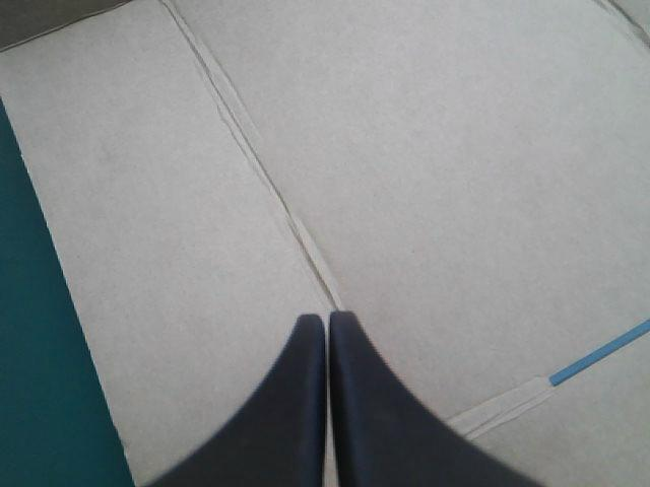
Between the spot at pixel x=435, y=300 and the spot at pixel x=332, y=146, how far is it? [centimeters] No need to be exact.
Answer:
9 centimetres.
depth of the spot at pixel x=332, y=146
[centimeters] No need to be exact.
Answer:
25 centimetres.
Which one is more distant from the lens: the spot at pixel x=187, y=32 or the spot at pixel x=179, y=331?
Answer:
The spot at pixel x=187, y=32.
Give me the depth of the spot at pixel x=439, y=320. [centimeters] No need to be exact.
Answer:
22 centimetres.
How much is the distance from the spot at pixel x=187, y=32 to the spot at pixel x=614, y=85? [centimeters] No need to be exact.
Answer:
22 centimetres.
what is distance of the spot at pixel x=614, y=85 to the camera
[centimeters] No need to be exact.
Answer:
23 centimetres.
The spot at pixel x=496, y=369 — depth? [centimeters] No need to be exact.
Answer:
21 centimetres.
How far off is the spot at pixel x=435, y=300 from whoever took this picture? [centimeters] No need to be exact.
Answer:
23 centimetres.
